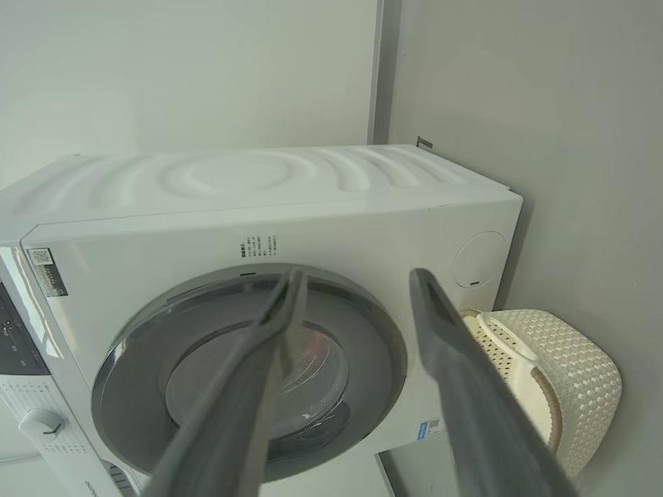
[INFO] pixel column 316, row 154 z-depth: 27 inches.
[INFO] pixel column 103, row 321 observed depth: 17 inches.
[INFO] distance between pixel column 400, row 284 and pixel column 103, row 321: 16 inches.
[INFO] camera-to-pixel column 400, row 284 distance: 20 inches.
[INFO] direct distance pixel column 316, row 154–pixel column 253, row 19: 15 inches.
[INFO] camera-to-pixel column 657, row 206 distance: 15 inches.
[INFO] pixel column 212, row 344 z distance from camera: 18 inches.
